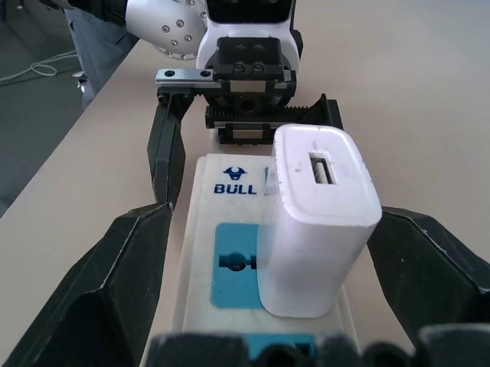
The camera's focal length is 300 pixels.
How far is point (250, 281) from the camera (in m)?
0.109
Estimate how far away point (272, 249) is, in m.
0.081
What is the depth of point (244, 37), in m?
0.170
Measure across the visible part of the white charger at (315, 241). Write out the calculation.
Actual span ≈ 6.1 cm
Edge pixels: (303, 316), (335, 128)
Span in pixels = √((335 - 303)² + (316 - 128)²) = 191 px
